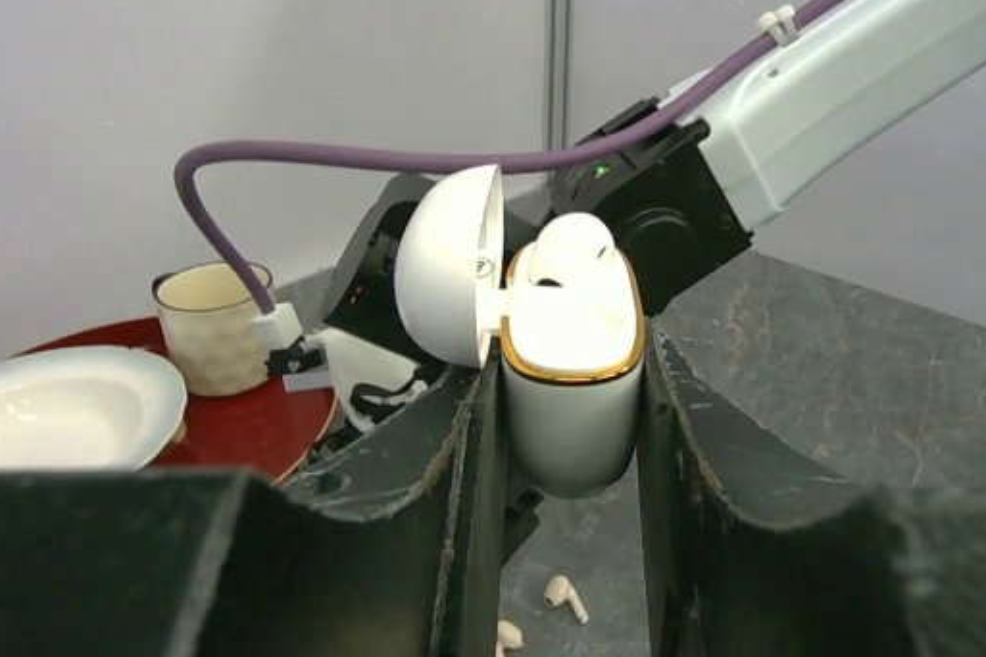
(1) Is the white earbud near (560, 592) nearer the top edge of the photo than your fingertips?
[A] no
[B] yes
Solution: [A] no
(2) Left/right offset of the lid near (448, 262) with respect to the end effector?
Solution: Left: 1.9 cm
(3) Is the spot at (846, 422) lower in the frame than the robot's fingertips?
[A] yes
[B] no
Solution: [A] yes
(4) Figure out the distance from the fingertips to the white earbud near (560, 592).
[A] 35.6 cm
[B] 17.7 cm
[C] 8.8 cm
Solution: [A] 35.6 cm
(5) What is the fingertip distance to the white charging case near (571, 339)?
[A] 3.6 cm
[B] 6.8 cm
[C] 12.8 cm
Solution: [A] 3.6 cm
